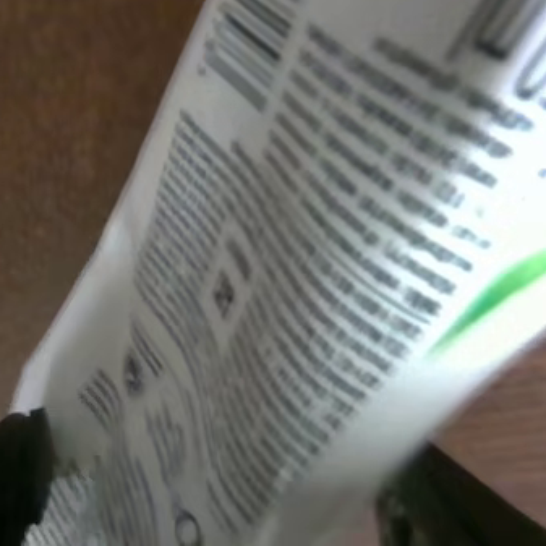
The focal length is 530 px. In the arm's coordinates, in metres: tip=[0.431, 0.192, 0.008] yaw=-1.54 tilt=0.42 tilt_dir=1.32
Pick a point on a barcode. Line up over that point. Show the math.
Barcode: pixel (247, 42)
Where the gripper would land: (233, 396)
Gap right in the image ≈ 0.004 m
Gap up in the image ≈ 0.068 m
Image right, in the arm's axes = (cos(yaw), sin(yaw)) = (cos(-1.54), sin(-1.54)) = (0.031, -1.000)
Image up, in the arm's axes = (-sin(yaw), cos(yaw)) = (1.000, 0.031)
Move = gap right × image right + gap up × image up = 0.004 × (0.031, -1.000) + 0.068 × (1.000, 0.031) = (0.068, -0.002) m
Goal = tip + move = (0.431, 0.192) + (0.068, -0.002) = (0.499, 0.190) m
Length of the move = √(0.068² + (-0.002)²) = 0.068 m
Lined up already (within 0.02 m)? 0.068 ≥ 0.02, so no
